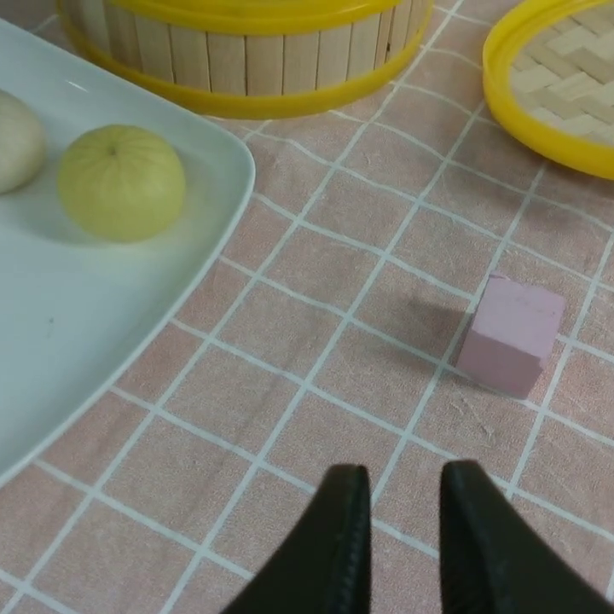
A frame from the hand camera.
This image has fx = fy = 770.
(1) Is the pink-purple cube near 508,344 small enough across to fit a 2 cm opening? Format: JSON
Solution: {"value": false}
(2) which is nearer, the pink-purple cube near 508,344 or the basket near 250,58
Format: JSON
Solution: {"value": "pink-purple cube"}
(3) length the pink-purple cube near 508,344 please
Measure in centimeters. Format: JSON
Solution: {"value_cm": 4.9}
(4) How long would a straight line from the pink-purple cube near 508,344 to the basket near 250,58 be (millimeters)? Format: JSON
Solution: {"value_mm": 202}
